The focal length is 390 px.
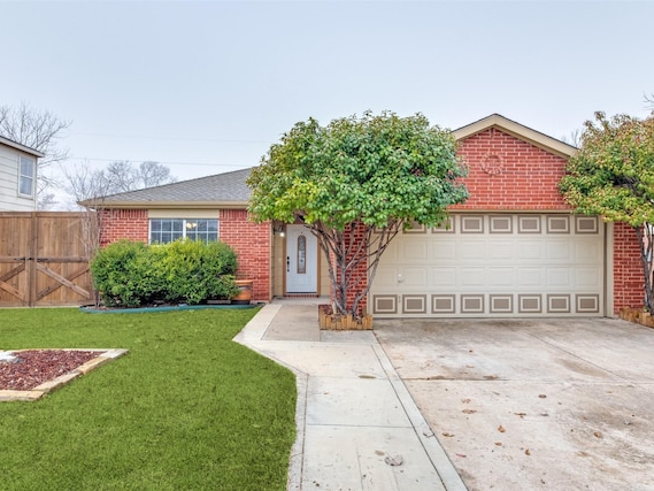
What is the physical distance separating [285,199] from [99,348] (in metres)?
3.26

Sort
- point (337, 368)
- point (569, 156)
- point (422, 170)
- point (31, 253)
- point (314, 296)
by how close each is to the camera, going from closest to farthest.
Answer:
point (337, 368), point (422, 170), point (569, 156), point (31, 253), point (314, 296)

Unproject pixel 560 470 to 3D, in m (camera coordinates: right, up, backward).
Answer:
(1.50, -1.44, -2.50)

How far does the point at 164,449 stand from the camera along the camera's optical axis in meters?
2.69

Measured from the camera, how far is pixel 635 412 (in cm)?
343

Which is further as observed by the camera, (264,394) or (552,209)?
(552,209)

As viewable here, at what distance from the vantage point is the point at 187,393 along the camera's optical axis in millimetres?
3720

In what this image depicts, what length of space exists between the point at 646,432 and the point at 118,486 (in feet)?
12.3

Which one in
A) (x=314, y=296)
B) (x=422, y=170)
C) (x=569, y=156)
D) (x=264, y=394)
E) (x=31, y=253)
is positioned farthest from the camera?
(x=314, y=296)

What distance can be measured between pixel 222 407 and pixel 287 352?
198 centimetres

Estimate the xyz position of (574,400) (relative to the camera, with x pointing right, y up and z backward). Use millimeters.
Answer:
(2349, -1473, -3699)

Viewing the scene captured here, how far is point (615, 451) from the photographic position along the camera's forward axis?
108 inches

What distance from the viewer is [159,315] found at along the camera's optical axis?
325 inches

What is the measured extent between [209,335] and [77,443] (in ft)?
11.8

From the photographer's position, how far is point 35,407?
11.1 ft

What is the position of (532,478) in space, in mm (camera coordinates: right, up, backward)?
(1269, -1436, -2404)

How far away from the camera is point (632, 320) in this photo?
24.7 ft

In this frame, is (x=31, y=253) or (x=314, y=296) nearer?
(x=31, y=253)

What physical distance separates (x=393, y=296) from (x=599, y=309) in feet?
14.2

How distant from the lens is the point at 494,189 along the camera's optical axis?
310 inches

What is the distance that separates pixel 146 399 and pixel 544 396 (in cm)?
374

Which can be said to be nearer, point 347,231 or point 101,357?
point 101,357

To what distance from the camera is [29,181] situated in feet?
39.9
